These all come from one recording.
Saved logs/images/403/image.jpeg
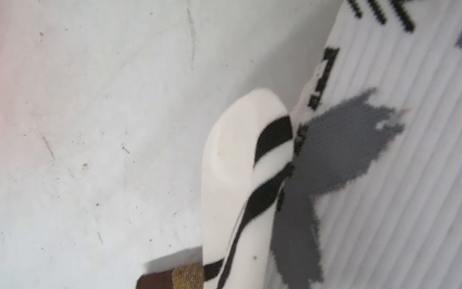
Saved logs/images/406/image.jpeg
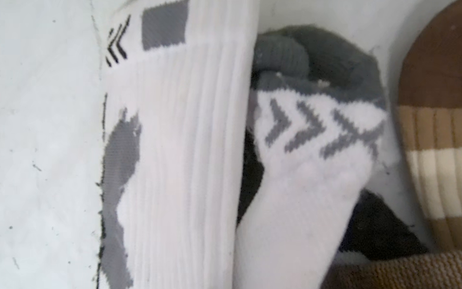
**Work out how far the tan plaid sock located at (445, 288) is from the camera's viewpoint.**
9.2 cm.

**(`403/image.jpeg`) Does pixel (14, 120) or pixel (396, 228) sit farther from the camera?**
Pixel (14, 120).

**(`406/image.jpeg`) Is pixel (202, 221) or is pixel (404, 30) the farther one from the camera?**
Pixel (404, 30).

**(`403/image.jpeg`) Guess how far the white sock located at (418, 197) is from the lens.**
9.8 cm.

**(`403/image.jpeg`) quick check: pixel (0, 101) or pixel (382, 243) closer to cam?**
Pixel (382, 243).

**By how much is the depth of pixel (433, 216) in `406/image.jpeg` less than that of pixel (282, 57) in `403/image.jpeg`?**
4.0 cm.

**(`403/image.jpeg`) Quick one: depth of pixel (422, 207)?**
9.8 cm.

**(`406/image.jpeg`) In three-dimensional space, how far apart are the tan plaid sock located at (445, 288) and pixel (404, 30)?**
8.7 cm.

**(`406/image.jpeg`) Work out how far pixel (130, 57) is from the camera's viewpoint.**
13.5 cm.

